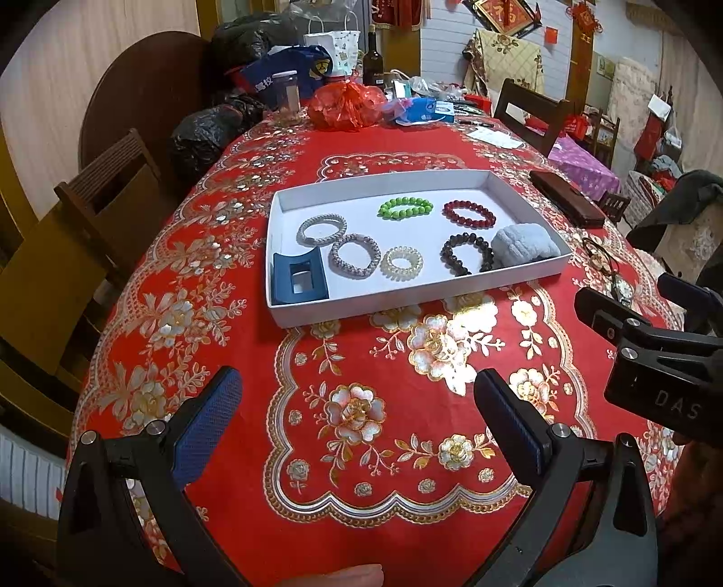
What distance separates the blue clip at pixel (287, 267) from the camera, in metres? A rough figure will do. 0.26
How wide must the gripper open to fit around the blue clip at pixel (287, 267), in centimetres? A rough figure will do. 5
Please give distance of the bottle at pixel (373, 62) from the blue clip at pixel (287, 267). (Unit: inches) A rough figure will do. 36
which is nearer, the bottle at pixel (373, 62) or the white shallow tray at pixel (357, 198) white shallow tray
